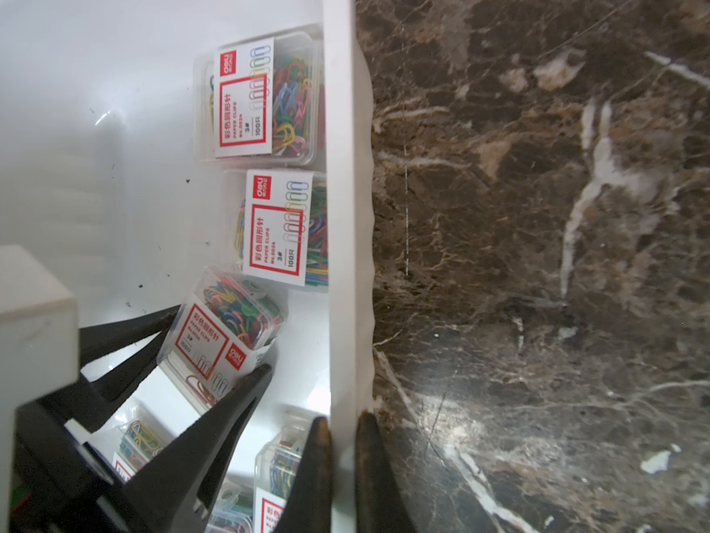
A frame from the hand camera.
- gripper translation to the large shallow white plastic tray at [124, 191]: 159 mm to the left, then 36 mm up, then 150 mm forward
- hand lateral shift for the label at [243, 80]: 48 mm to the left
- the label at [243, 80] forward separation from the jaw tips along the tool axis: 97 mm
- Wrist camera up/down from the gripper's centerline toward the label at [243, 80]: Up
